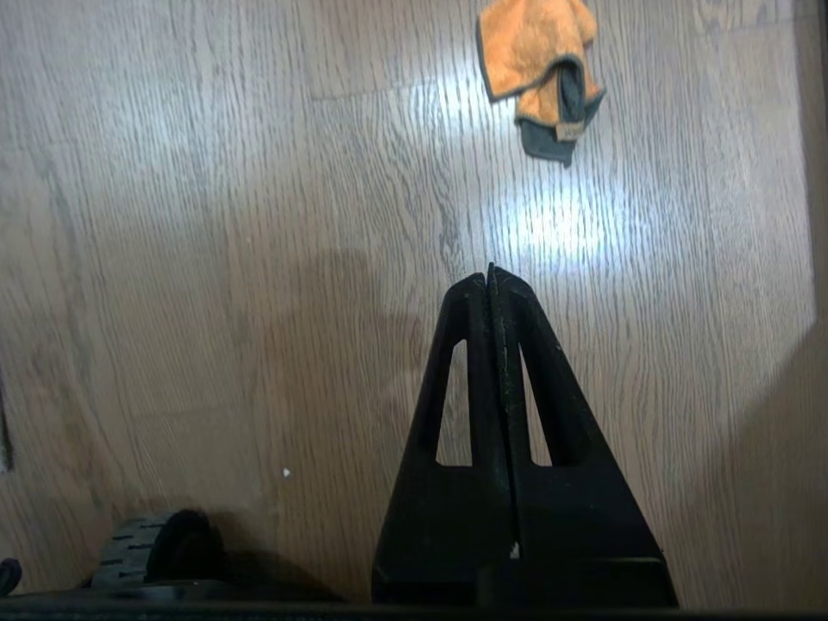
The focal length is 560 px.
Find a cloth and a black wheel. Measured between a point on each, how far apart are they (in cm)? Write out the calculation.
Cloth: at (538, 33), depth ≈ 51.9 cm
Black wheel: at (162, 546), depth ≈ 51.0 cm
Difference in the image plane ≈ 59.4 cm
Depth difference = 51.9 − 51.0 = 0.9 cm
Distance = √(difference in the image plane² + depth difference²) = √(59.4² + 0.9²) = 59.4 cm
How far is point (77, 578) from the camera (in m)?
0.614
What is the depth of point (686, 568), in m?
0.591
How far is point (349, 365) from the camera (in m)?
0.583
